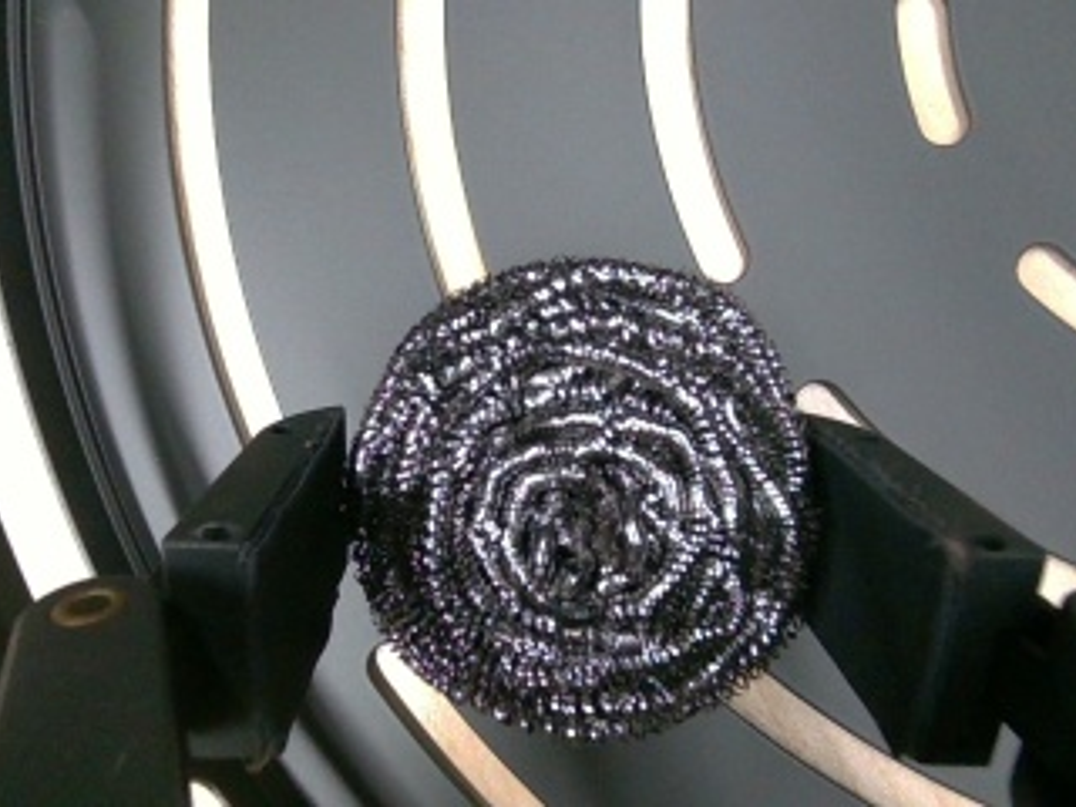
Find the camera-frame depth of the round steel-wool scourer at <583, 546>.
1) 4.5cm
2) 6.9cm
2)
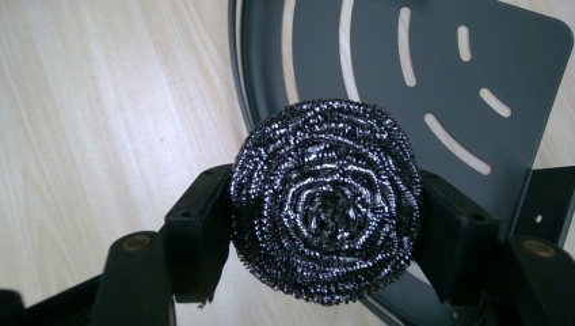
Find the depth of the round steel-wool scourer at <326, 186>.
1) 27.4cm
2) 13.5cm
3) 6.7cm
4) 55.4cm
3)
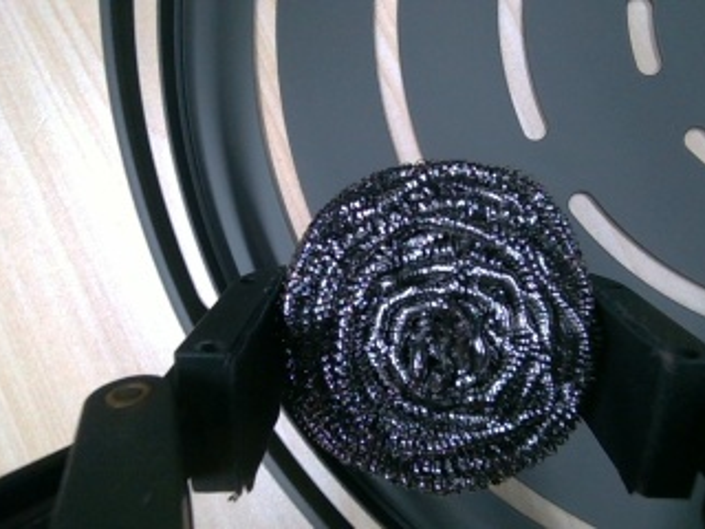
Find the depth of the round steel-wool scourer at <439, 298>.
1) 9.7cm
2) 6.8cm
2)
